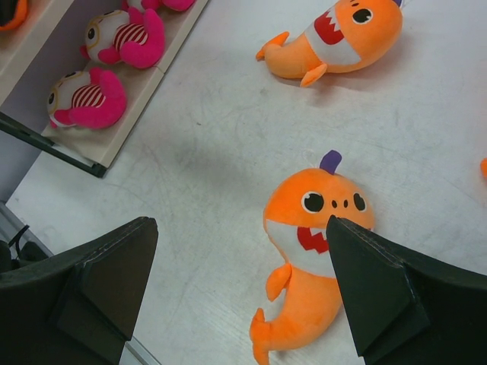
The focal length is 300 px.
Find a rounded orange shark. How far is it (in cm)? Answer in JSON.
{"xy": [355, 32], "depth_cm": 38.2}
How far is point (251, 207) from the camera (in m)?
0.445
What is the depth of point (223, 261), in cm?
42.9
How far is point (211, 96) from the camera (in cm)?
56.1
